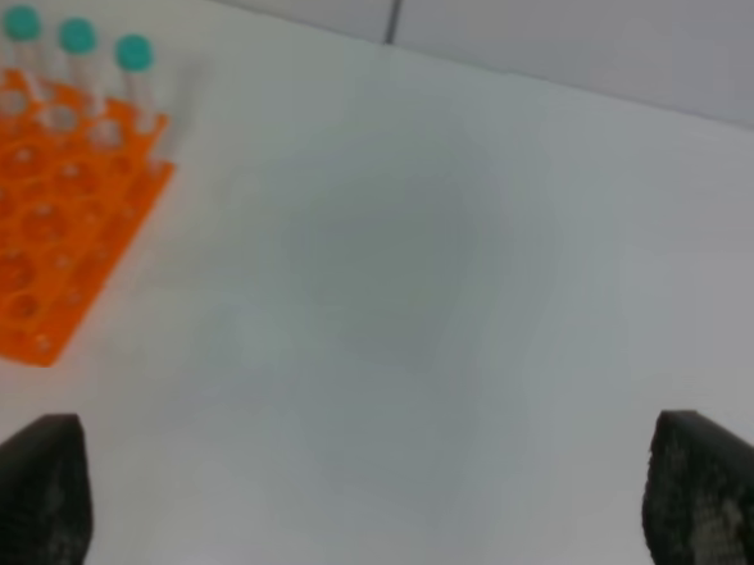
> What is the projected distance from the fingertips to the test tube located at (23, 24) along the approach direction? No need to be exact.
38 centimetres
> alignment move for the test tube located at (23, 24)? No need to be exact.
left by 18 centimetres; up by 3 centimetres
